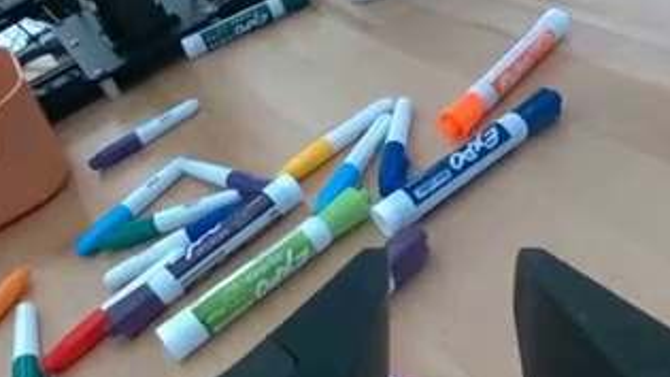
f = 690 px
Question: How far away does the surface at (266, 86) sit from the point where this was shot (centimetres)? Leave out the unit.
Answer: 52.7

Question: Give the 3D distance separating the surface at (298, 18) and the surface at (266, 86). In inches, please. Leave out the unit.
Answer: 4.3

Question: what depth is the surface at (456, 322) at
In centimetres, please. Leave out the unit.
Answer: 28.9

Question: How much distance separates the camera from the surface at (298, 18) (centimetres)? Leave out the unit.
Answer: 60.8

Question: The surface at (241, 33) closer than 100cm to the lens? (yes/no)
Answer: Yes

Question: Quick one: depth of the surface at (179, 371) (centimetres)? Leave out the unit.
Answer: 32.8

